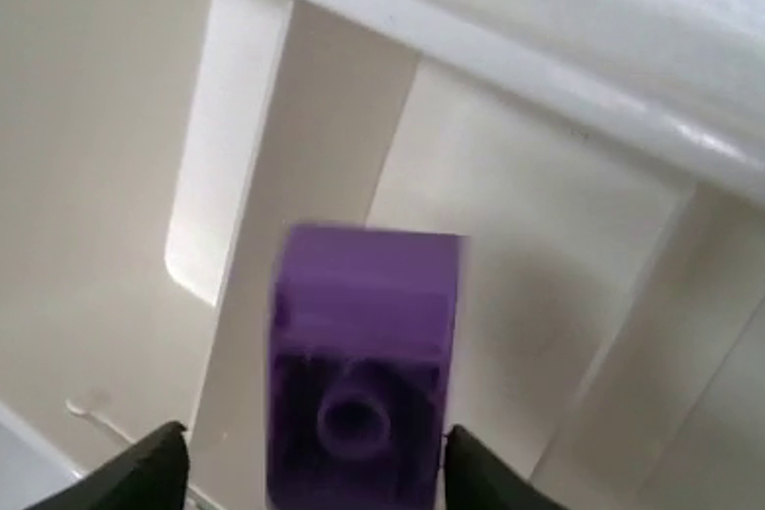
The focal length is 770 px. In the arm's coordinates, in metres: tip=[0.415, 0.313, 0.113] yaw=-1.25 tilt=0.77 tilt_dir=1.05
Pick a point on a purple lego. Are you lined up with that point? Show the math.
Purple lego: pixel (359, 344)
Where the gripper would land, going straight down: (313, 442)
Gap right in the picture ≈ 0.012 m
Gap up in the picture ≈ 0.022 m
Picture right, in the arm's axes = (cos(yaw), sin(yaw)) = (cos(-1.25), sin(-1.25)) = (0.315, -0.949)
Picture up, in the arm's axes = (-sin(yaw), cos(yaw)) = (0.949, 0.315)
Move = gap right * picture right + gap up * picture up = 0.012 * (0.315, -0.949) + 0.022 * (0.949, 0.315) = (0.025, -0.004) m
New position = tip + move = (0.415, 0.313) + (0.025, -0.004) = (0.440, 0.309) m
Distance to move = sqrt(0.025^2 + (-0.004)^2) = 0.025 m
Lined up (within 0.02 m)? 0.025 >= 0.02, so no
